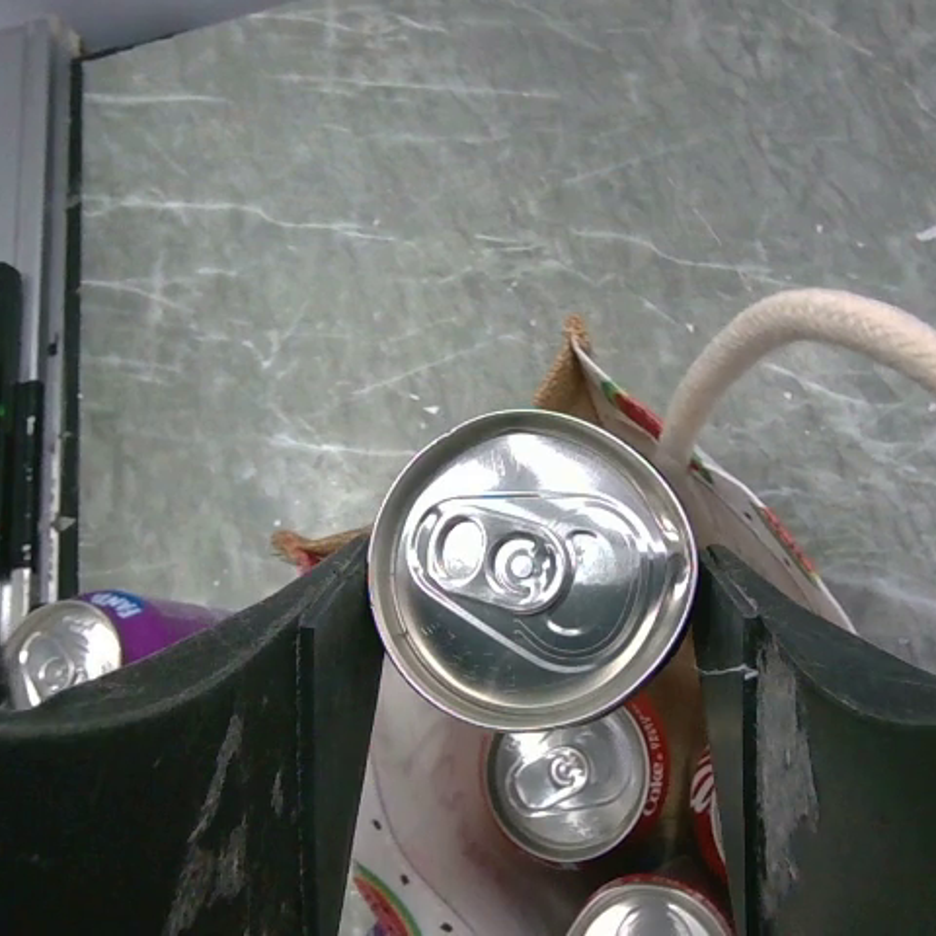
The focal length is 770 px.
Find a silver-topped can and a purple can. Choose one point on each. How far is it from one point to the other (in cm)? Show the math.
Silver-topped can: pixel (533, 546), depth ≈ 12.7 cm
Purple can: pixel (100, 632), depth ≈ 28.4 cm
Offset in the image plane ≈ 17.8 cm
Depth offset = 28.4 − 12.7 = 15.7 cm
Straight-line distance = √(offset in the image plane² + depth offset²) = √(17.8² + 15.7²) = 23.7 cm
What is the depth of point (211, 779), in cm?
6.4
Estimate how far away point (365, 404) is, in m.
0.419
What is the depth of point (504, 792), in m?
0.245
